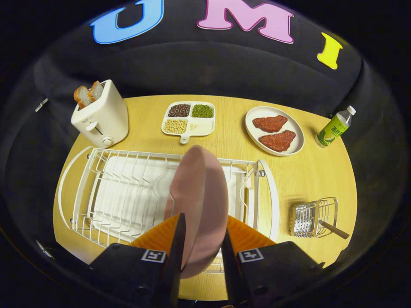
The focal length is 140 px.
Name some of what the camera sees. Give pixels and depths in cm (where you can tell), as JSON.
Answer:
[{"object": "pink plate", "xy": [200, 204]}, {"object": "dish rack", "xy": [119, 192], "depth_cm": 28.4}]

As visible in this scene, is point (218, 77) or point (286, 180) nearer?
point (286, 180)

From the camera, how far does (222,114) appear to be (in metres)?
0.439

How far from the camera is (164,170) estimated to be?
317mm

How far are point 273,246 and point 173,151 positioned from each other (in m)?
0.336

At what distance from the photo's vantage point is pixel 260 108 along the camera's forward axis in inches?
16.82

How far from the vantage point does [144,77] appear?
44.2 cm

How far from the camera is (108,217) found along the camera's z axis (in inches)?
9.79

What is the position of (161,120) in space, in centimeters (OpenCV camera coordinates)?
(-14.1, -12.5, 42.3)

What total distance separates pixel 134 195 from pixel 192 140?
221mm

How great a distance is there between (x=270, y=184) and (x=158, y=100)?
0.503 metres

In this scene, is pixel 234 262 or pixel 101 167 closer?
pixel 234 262

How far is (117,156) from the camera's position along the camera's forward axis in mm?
324

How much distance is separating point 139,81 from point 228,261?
0.650m

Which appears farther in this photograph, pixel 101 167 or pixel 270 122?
pixel 270 122

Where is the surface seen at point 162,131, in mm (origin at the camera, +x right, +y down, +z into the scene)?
(-129, -79, 399)

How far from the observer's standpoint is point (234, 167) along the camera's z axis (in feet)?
1.072

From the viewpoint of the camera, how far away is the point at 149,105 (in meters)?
0.467
